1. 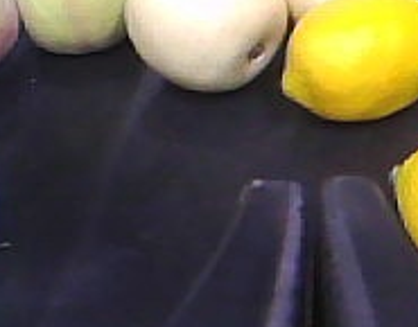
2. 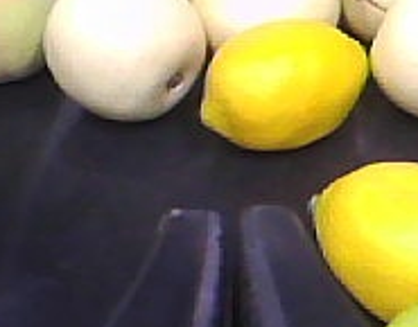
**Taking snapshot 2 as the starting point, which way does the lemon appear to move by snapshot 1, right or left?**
right

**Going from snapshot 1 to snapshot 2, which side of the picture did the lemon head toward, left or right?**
left

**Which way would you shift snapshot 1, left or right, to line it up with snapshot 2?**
left

